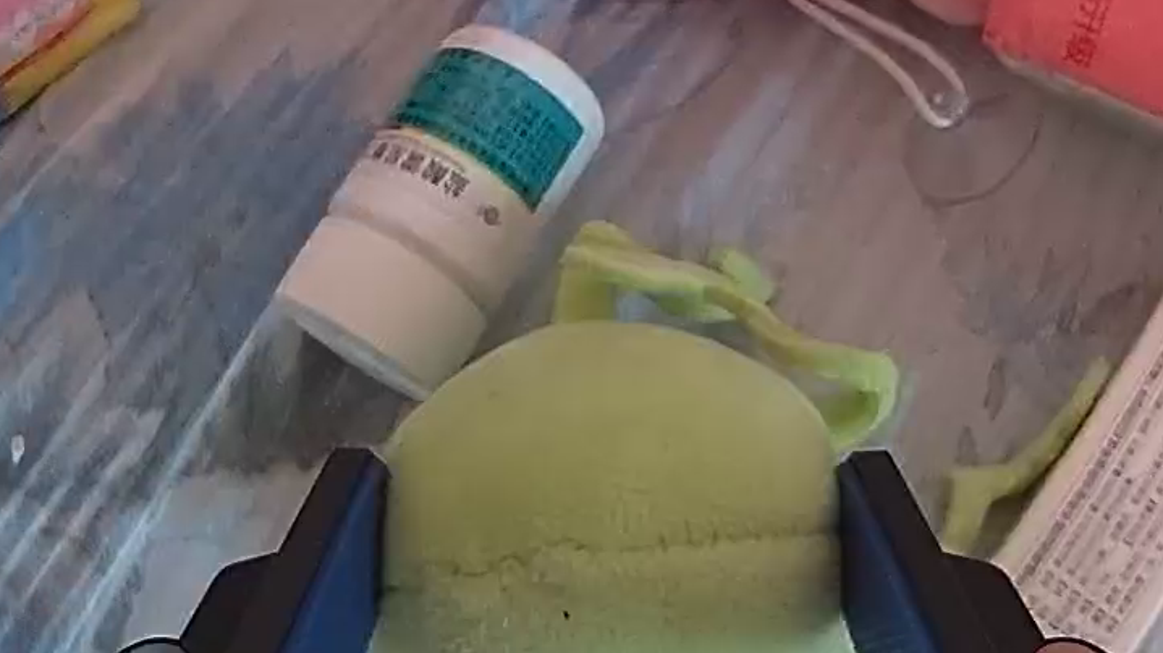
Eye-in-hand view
If a cursor that belongs on the white bottle at (x=421, y=241) sat on the round green plush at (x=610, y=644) instead, which way would it be off, right or left?
right

If a depth image from this camera shows near things brighter, would the white bottle at (x=421, y=241) appear darker than the round green plush?
yes

Suppose a robot labels objects in order along a horizontal pass, and the round green plush gets a later label than the white bottle at (x=421, y=241). Did it start at the left or right?
left

If the white bottle at (x=421, y=241) and the round green plush were towed in a line straight toward the camera, would the round green plush be in front?
yes

